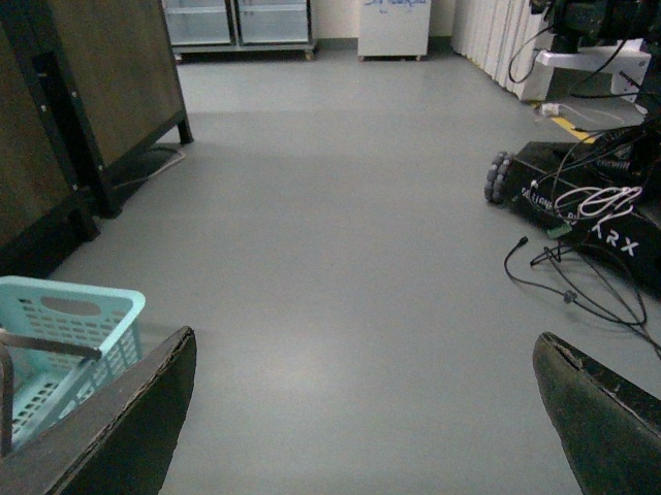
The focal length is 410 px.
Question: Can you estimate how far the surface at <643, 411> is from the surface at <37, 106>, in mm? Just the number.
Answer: 1224

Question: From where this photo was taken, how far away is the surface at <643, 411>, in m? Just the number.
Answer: 0.071

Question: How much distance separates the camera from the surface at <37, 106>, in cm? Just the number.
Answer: 96.4

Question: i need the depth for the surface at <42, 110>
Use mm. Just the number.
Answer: 978

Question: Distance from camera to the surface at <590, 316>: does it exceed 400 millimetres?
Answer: yep

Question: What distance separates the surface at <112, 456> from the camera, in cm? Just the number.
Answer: 6.7

